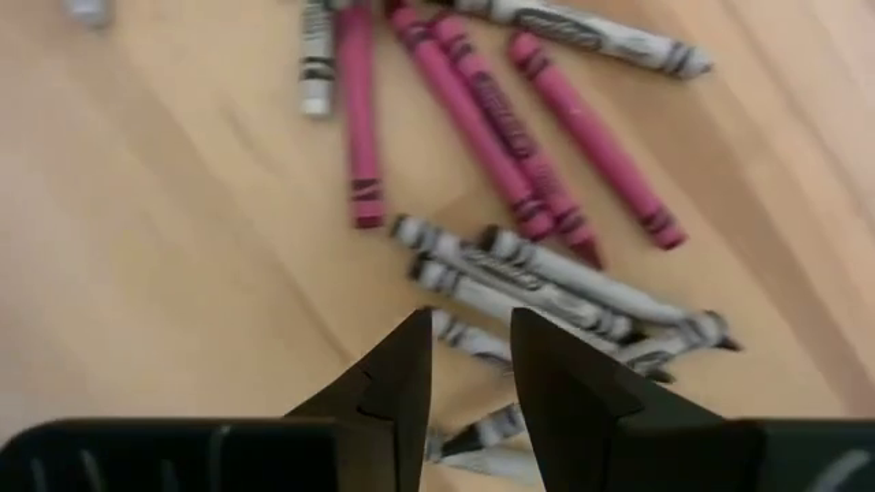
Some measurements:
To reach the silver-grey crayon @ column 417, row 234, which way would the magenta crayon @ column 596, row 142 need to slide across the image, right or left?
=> left
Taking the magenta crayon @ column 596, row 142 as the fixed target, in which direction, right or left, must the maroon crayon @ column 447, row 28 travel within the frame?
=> right
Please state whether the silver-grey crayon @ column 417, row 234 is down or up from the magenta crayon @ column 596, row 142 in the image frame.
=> down
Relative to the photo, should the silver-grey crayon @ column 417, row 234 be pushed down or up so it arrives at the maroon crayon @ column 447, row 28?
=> up
